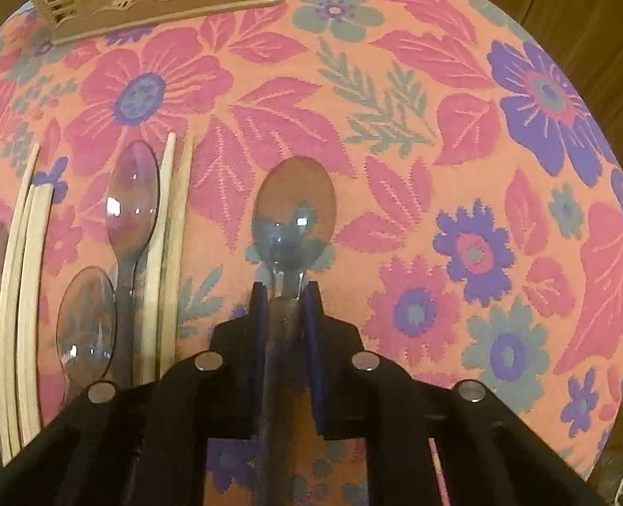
1. For this image, is the camera closer to the point at (123, 67) or not, when compared with the point at (205, 294)?
no
2. For this image, is the camera closer to the point at (457, 106) or not, when compared with the point at (122, 405)?
no
3. Give me the depth of the point at (231, 97). (in centimetres) No need to be exact. Just the number.
16
4. Distance of the point at (186, 30) from the lens, in centimetres? No need to be exact. Just the number.
17
5. Distance of the point at (267, 34) from the lens, in centimetres? No need to be exact. Just the number.
17
6. Estimate the distance that separates the point at (123, 67) and the point at (457, 106). (in centimetres) No need to be exact. Just the number.
20
7. Find the distance between the point at (122, 405) and the point at (205, 294). (in centimetres) No need to be exact. Just the number.
7
